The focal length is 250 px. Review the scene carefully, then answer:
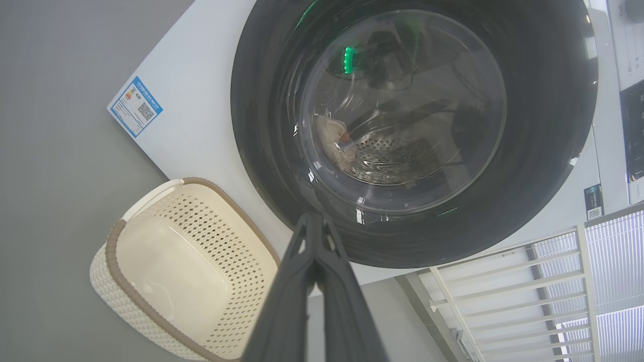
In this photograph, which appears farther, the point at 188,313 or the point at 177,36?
the point at 188,313

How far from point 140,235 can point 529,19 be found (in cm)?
63.8

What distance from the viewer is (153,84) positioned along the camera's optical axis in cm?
40.1

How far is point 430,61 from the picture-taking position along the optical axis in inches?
12.73

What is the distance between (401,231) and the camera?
0.398 metres

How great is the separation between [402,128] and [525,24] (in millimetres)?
183

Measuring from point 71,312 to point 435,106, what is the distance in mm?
576

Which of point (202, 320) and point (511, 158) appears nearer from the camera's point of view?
point (511, 158)

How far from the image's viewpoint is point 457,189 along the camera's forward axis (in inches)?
14.58

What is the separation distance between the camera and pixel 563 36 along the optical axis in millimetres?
238

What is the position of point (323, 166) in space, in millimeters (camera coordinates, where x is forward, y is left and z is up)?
(425, -5, 15)

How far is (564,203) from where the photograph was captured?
36.2cm

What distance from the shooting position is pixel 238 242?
495 mm

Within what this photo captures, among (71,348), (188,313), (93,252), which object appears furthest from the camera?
(188,313)

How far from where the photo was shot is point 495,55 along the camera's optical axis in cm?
28.3

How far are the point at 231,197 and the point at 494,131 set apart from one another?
45.6 centimetres

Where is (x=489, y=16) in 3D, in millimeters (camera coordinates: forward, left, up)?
(261, -189, 178)

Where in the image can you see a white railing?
(586, 281)
